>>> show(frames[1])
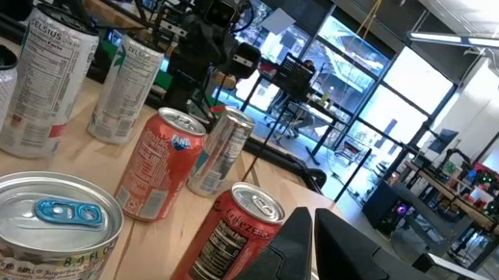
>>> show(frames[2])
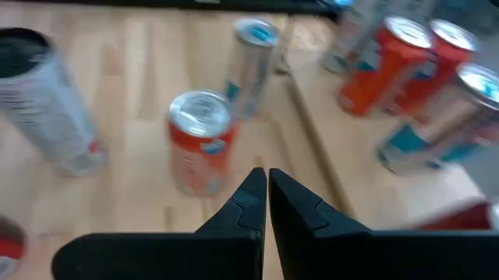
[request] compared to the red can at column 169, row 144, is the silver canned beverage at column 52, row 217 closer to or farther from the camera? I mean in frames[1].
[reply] closer
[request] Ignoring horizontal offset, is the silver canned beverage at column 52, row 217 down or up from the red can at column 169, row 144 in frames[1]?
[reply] down
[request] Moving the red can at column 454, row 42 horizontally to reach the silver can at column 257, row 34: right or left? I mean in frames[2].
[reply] left
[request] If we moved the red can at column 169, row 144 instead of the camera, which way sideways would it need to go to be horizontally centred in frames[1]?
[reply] right
